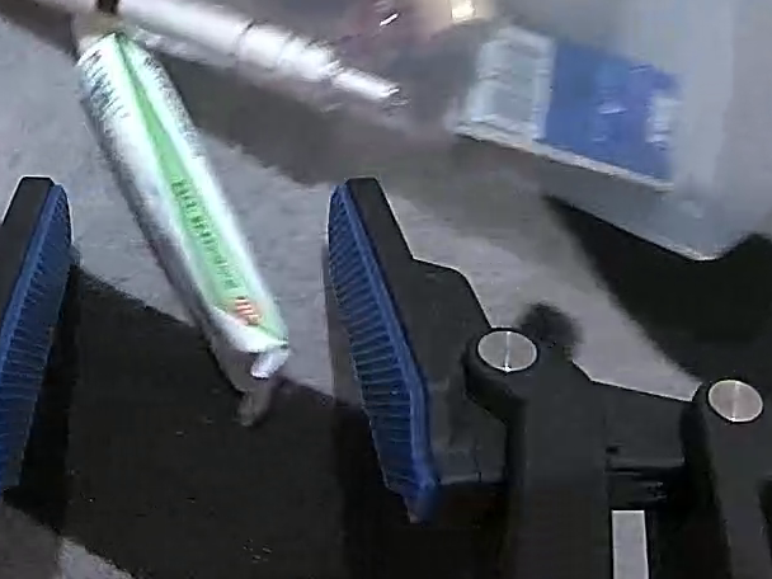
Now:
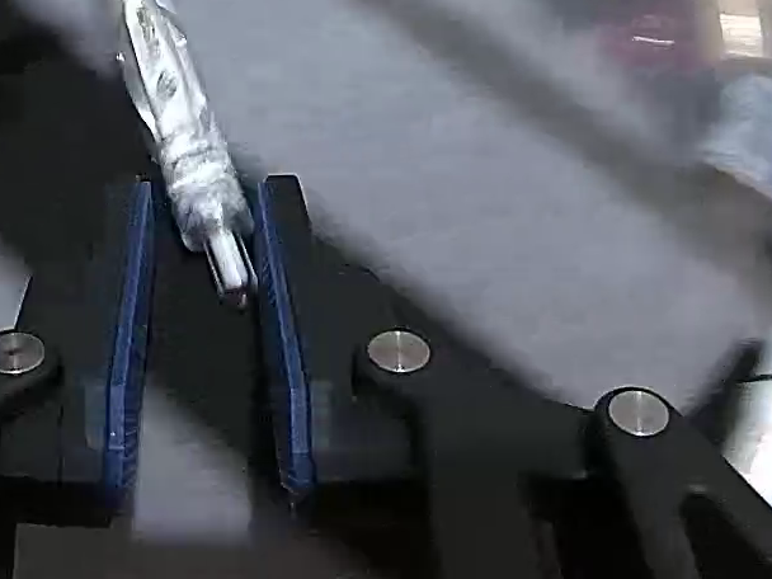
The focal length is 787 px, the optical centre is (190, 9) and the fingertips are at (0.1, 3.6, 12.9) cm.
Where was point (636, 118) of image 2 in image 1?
[382, 98]
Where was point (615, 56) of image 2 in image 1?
[349, 41]
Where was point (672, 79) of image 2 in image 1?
[409, 56]
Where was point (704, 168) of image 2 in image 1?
[458, 138]
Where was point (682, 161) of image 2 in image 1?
[435, 135]
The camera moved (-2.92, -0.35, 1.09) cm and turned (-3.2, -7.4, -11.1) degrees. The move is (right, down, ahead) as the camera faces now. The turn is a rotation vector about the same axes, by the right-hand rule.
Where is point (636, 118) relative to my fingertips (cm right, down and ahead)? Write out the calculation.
In image 1: (382, 98)
Lens distortion: too large to triangulate
Depth by eye ≈ 12.4 cm
Right of the camera ≈ 8.0 cm
Down from the camera ≈ 2.0 cm
From the fingertips = (right, down, depth) - fingertips = (8.0, 2.0, 12.4) - (0.1, 3.6, 12.9) = (7.9, -1.6, -0.5) cm
Between the fingers? no
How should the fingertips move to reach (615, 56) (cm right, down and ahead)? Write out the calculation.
In image 1: (349, 41)
Lens distortion: too large to triangulate
Depth by eye ≈ 11.9 cm
Right of the camera ≈ 7.2 cm
Down from the camera ≈ 0.8 cm
From the fingertips = (right, down, depth) - fingertips = (7.2, 0.8, 11.9) - (0.1, 3.6, 12.9) = (7.1, -2.8, -1.0) cm
Between the fingers? no
